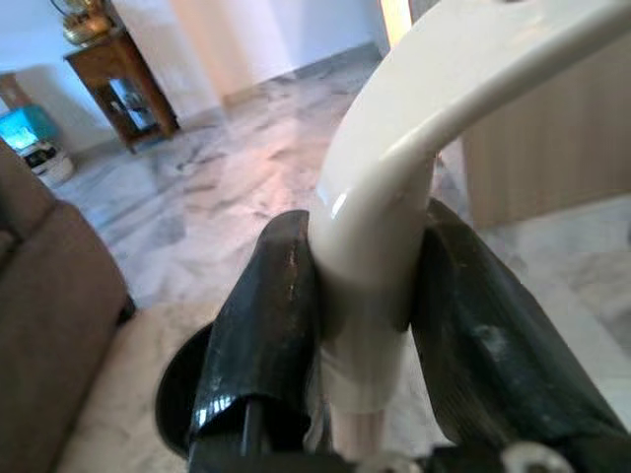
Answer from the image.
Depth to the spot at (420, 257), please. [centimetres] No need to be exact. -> 7 cm.
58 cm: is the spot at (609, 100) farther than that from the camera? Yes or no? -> Yes.
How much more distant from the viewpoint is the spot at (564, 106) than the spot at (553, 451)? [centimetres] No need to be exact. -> 83 cm.
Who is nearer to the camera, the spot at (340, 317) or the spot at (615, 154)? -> The spot at (340, 317).
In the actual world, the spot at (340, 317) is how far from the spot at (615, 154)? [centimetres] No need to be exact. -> 118 cm.
